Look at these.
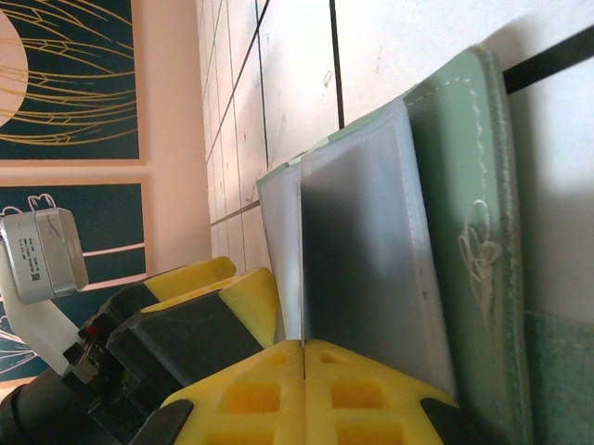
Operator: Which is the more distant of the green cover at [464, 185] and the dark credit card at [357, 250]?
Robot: The dark credit card sits farther back.
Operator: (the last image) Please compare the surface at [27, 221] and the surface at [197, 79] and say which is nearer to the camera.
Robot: Going with the surface at [27, 221].
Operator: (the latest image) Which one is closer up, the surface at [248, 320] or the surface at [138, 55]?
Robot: The surface at [248, 320], by the look of it.
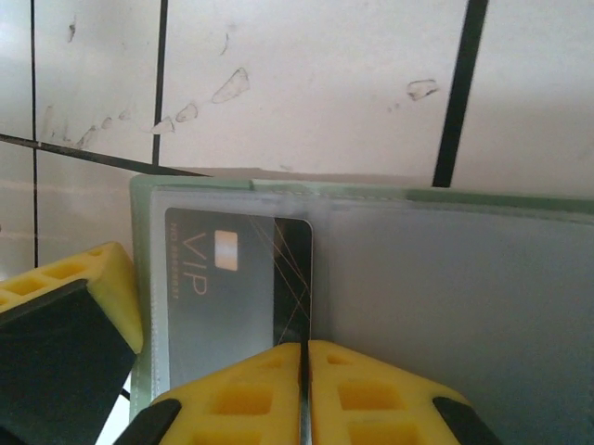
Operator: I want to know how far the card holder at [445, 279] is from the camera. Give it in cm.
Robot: The card holder at [445, 279] sits about 7.8 cm away.
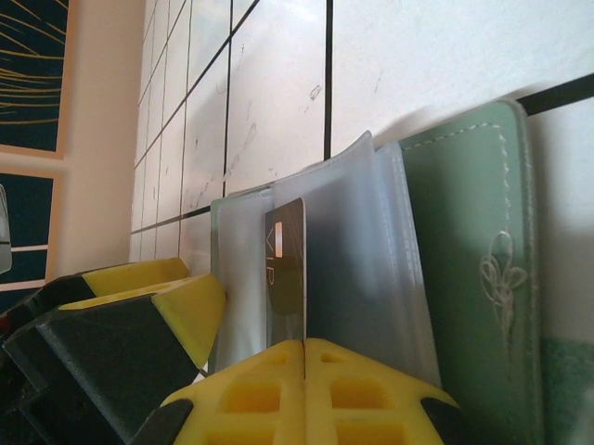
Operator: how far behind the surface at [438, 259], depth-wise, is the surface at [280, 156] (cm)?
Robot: Roughly 7.3 cm farther from the camera.
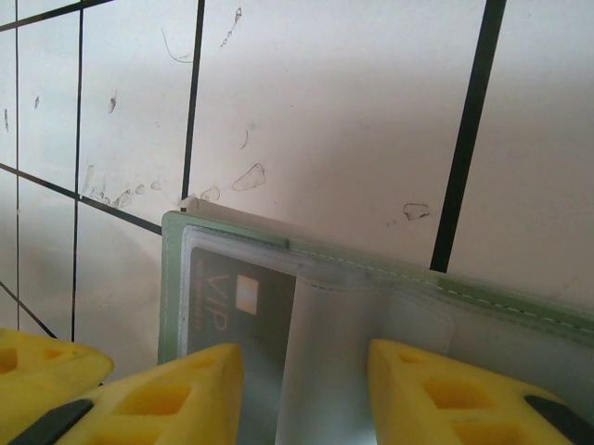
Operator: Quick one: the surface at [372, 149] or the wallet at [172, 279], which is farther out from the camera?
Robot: The wallet at [172, 279], I'd say.
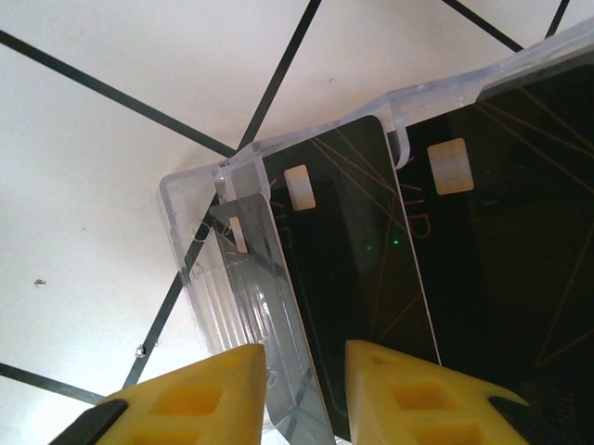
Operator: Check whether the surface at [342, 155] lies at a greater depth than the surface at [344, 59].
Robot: no
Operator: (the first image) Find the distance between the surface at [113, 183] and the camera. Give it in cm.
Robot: The depth is 62.3 cm.
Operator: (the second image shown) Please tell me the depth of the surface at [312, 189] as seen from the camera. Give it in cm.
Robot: Depth: 9.5 cm.
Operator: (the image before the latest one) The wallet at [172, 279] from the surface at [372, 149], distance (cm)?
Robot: approx 9.0 cm
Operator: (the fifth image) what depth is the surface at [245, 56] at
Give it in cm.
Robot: Its depth is about 13.5 cm.
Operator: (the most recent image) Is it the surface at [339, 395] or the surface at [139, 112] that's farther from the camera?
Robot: It would be the surface at [139, 112].
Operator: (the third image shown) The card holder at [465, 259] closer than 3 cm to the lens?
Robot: no
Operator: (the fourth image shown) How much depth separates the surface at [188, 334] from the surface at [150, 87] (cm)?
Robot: It's 2.1 cm deeper.
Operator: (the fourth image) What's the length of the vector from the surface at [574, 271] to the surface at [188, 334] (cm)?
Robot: Close to 11.7 cm.
